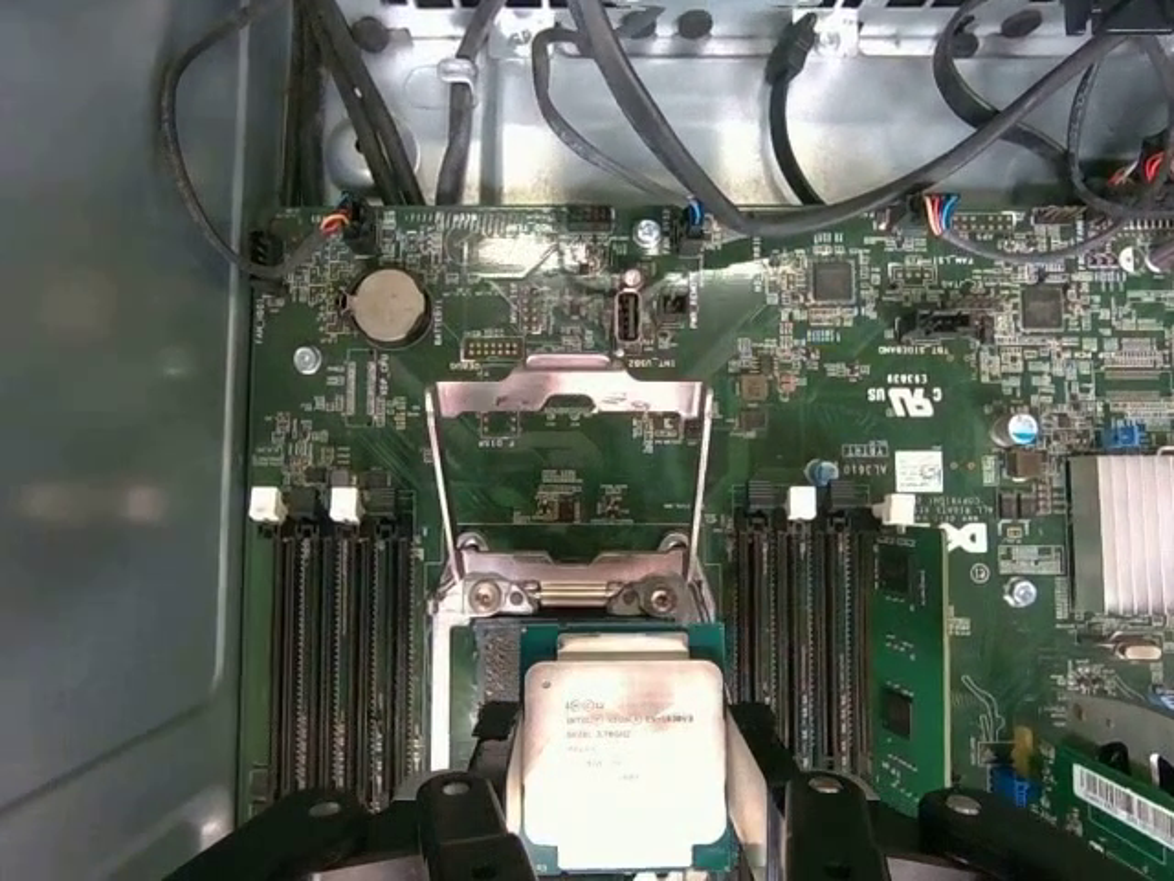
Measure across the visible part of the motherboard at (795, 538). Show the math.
Physical span ~ 23.4 cm
Opposite edges: (250, 522), (1162, 550)
Apparent span = sqrt((1162 - 250)**2 + (550 - 522)**2) = 912 px
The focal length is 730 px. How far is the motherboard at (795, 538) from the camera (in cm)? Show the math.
Depth = focal length * physical span / apparent span = 730 * 23.4 / 912 = 18.7 cm
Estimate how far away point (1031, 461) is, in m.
0.194
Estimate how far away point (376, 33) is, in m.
0.221
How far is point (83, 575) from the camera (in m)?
0.140
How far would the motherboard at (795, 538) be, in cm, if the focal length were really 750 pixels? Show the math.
Depth = focal length * physical span / apparent span = 750 * 23.4 / 912 = 19.2 cm
